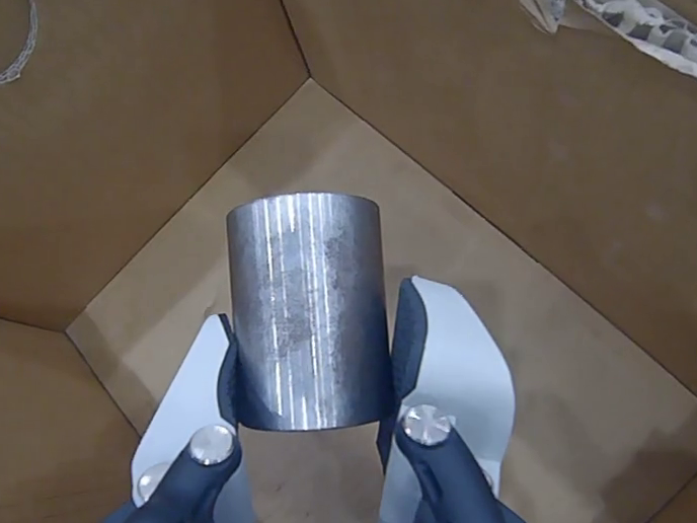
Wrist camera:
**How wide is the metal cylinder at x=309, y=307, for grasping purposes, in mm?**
35 millimeters

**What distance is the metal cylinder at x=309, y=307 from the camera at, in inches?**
4.3 inches

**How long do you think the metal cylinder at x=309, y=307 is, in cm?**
5.2 centimeters

